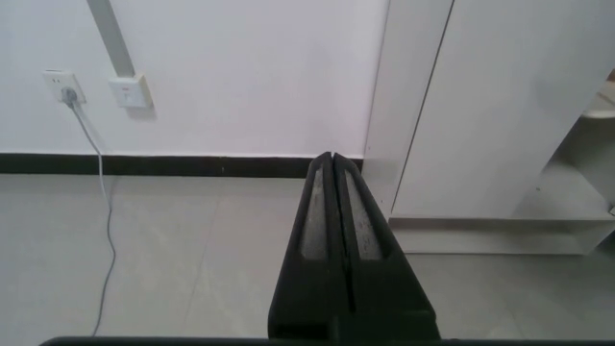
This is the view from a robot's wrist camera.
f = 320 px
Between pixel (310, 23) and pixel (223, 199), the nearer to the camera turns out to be pixel (310, 23).
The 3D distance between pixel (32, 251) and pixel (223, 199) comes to 480mm.
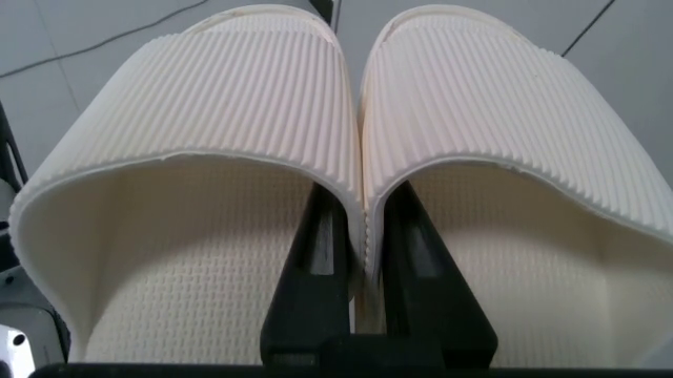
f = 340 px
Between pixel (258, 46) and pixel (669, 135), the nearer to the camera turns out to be pixel (258, 46).
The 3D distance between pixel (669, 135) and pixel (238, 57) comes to 260mm.
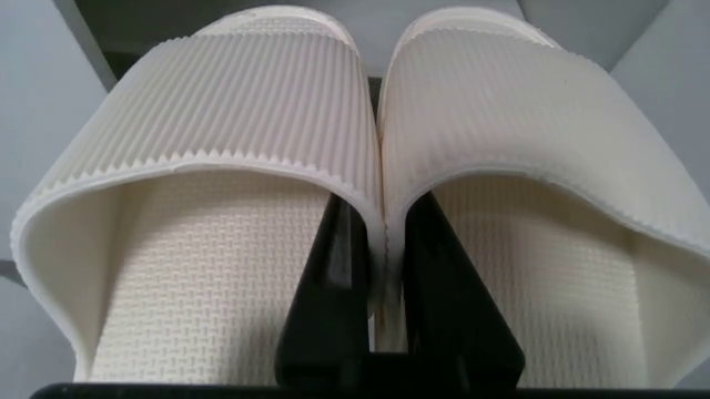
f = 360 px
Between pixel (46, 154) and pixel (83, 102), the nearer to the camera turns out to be pixel (83, 102).
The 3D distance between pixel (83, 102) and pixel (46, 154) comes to 67mm.
